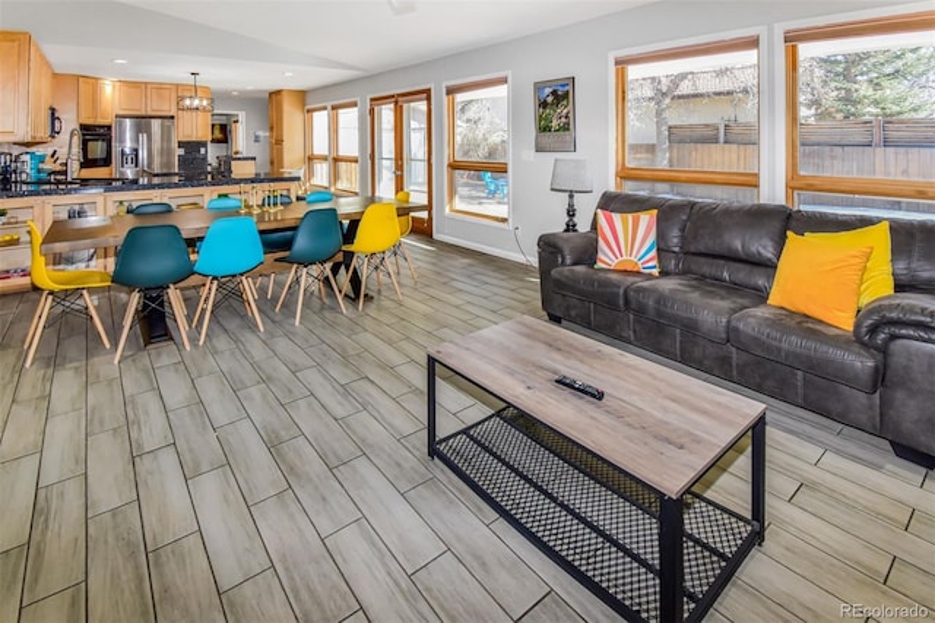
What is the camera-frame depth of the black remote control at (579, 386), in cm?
192.1
